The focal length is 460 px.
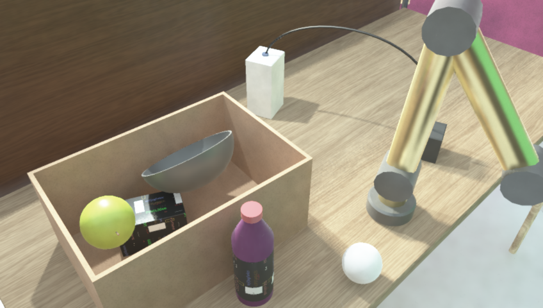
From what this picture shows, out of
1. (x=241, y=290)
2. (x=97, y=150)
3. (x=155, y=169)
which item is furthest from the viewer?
(x=155, y=169)

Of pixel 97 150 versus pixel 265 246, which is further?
pixel 97 150

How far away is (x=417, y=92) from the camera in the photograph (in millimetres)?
704

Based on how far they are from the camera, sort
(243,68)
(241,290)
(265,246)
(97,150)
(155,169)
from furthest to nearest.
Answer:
(243,68)
(155,169)
(97,150)
(241,290)
(265,246)

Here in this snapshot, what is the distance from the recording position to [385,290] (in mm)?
768

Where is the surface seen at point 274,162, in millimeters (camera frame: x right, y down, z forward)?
(5, 16, 860)

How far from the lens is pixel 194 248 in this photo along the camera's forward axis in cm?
68.2

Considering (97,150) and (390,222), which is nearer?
(97,150)

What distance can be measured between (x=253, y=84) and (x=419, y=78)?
480 mm

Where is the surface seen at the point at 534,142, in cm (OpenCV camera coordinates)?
(61.1, -2.8, 106.9)

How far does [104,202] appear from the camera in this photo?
0.706 meters

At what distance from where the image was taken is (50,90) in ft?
3.009

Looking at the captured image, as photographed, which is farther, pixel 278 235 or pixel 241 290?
pixel 278 235

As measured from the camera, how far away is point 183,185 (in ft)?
2.477

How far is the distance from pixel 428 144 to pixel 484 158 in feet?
0.479

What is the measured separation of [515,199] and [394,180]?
19.0 cm

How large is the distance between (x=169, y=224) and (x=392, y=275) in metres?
0.395

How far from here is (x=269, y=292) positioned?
741 mm

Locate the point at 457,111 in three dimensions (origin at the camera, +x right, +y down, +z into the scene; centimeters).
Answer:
(46.9, -10.6, 116.0)

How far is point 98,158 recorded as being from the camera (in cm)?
79.8

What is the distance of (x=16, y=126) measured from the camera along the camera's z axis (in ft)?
2.970

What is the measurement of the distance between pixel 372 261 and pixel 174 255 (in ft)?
1.030

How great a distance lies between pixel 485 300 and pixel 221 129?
1.302 meters
